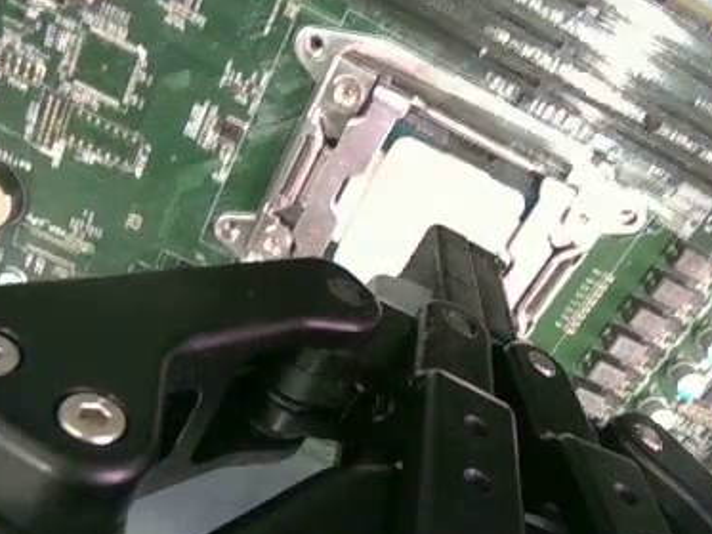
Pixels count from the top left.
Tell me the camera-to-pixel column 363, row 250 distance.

209 mm

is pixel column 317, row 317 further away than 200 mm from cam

no

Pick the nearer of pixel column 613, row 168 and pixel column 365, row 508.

pixel column 365, row 508

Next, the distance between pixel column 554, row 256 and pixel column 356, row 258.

55 mm

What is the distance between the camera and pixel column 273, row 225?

210 mm

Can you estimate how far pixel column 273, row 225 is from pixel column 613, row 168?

92 mm

